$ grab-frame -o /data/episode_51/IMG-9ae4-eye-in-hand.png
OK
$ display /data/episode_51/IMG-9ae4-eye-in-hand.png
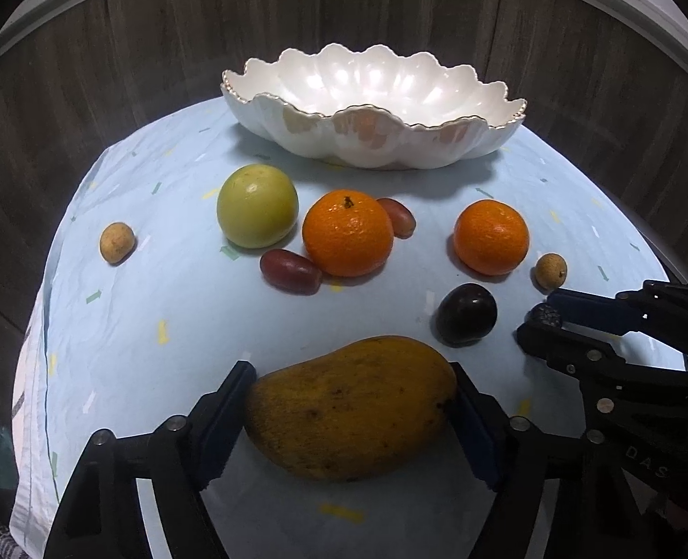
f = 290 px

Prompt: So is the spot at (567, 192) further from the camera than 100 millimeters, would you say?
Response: yes

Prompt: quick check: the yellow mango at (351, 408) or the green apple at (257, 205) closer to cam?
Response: yellow mango

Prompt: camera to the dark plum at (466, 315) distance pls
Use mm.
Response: 116

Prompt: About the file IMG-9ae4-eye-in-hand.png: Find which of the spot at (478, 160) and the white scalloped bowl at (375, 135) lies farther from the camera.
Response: spot at (478, 160)

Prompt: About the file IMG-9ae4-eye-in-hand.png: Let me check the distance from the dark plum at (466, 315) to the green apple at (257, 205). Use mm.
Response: 112

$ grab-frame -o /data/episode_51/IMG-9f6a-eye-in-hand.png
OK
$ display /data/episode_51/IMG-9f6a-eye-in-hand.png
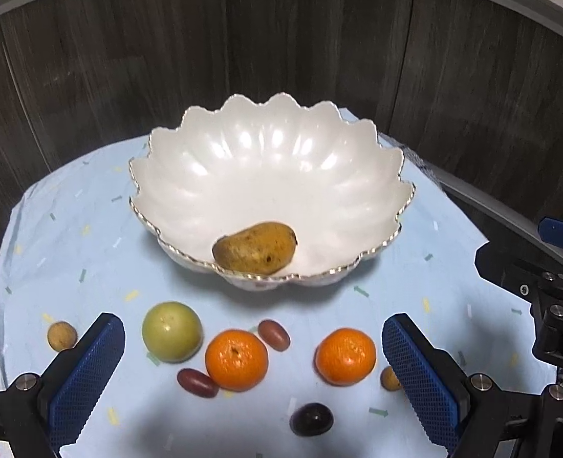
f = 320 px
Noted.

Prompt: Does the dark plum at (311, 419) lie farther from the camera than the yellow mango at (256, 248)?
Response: no

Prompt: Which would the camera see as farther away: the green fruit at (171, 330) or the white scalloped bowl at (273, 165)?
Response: white scalloped bowl

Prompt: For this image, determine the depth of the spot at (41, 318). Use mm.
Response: 227

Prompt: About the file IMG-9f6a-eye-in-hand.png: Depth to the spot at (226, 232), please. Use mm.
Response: 311

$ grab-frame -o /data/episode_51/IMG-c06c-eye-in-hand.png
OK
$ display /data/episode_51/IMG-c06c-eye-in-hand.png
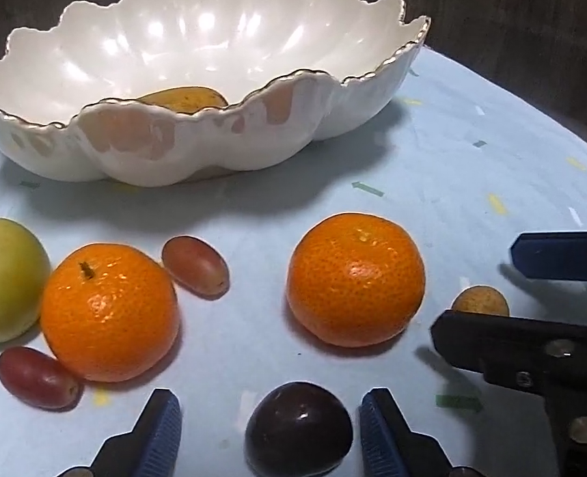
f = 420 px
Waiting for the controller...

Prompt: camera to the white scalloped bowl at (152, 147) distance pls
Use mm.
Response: 139

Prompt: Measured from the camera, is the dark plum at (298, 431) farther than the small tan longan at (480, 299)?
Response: no

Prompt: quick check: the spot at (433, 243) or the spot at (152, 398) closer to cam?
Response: spot at (152, 398)

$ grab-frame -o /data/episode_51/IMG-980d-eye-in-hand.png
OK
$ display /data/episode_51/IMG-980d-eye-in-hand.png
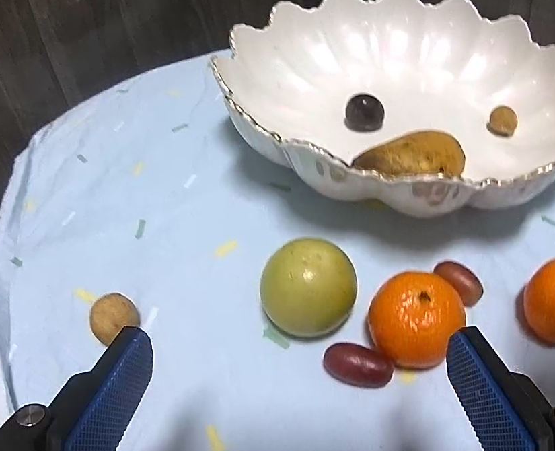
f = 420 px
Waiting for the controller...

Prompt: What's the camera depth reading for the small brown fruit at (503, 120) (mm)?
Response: 271

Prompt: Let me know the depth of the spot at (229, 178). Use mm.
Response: 289

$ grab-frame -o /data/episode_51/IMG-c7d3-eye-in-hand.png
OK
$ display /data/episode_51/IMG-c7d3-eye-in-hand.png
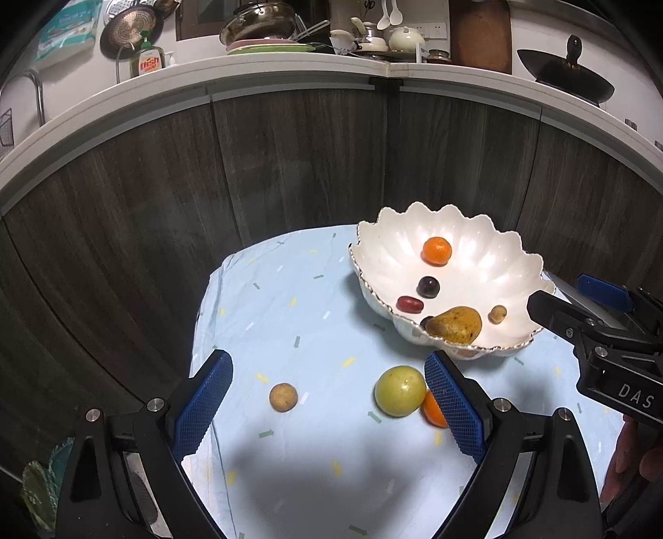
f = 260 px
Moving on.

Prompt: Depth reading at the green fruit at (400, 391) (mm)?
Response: 194

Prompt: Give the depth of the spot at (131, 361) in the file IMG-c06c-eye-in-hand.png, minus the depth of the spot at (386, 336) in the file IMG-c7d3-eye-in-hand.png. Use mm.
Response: -170

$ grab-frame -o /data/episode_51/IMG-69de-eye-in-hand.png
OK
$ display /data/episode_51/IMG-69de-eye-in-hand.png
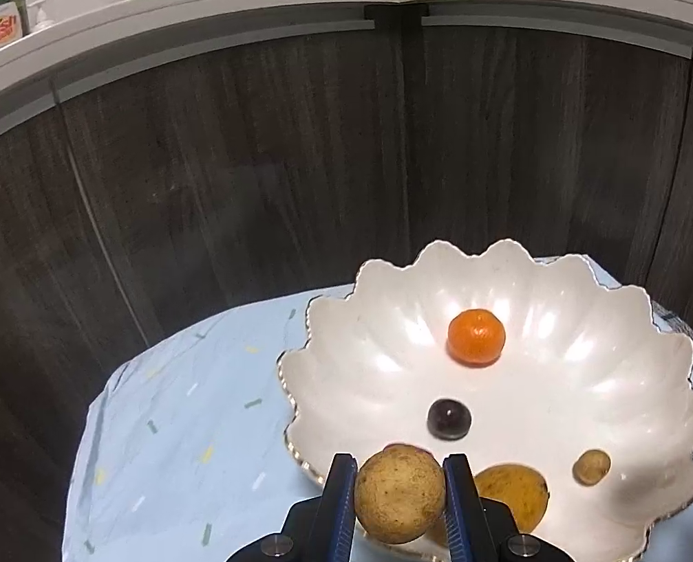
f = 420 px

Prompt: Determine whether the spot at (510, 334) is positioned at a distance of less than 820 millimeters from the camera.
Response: yes

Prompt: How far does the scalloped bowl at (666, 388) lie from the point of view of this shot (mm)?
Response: 223

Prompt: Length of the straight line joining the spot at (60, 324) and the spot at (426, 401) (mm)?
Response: 363

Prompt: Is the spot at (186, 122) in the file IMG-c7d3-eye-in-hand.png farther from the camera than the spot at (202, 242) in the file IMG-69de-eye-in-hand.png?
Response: no

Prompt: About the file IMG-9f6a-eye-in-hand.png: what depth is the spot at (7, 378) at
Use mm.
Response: 178

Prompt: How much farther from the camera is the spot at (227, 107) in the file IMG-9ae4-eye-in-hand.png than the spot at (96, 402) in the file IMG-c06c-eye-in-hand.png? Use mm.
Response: 191

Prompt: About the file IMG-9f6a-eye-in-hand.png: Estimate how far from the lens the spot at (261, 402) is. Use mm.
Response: 210

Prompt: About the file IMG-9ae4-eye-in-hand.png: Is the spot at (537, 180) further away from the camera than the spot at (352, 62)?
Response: no

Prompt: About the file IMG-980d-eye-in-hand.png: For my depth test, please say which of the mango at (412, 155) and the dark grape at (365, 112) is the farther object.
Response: dark grape

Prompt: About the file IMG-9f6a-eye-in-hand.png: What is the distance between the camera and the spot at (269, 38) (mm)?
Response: 534

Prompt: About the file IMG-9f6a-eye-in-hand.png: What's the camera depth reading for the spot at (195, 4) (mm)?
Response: 475

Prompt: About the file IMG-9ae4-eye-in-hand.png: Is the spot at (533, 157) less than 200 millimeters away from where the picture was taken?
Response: no

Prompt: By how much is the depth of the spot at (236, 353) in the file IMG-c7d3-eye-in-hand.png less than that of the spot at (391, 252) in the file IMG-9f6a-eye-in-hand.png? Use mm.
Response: 46

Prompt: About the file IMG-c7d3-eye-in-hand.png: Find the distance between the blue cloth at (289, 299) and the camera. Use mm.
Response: 331

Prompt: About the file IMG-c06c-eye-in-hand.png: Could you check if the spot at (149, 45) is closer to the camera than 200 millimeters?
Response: no

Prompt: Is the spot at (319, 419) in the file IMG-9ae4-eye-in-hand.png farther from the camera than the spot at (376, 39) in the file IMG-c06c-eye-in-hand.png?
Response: no

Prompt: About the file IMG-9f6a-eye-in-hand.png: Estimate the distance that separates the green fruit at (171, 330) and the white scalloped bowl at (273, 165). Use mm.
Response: 247

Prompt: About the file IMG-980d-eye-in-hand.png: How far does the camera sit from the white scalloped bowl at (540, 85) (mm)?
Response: 277

